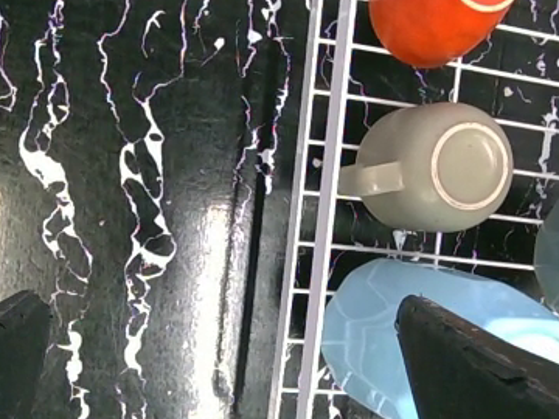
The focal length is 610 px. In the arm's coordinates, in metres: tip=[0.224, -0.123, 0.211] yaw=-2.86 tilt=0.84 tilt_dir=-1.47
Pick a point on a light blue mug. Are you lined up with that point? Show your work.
Light blue mug: at (361, 348)
Going straight down, the gripper lands at: (157, 249)
Gap right in the picture ≈ 0.090 m
Gap up in the picture ≈ -0.042 m
Picture right, in the arm's axes = (cos(yaw), sin(yaw)) = (cos(-2.86), sin(-2.86)) = (-0.961, -0.278)
Picture up, in the arm's axes = (-sin(yaw), cos(yaw)) = (0.278, -0.961)
Move = gap right × picture right + gap up × picture up = 0.090 × (-0.961, -0.278) + (-0.042) × (0.278, -0.961) = (-0.098, 0.015) m
New position = tip + move = (0.224, -0.123) + (-0.098, 0.015) = (0.126, -0.108) m
Distance to move = √((-0.098)² + 0.015²) = 0.099 m
Lined up (within 0.02 m)? 0.099 ≥ 0.02, so no
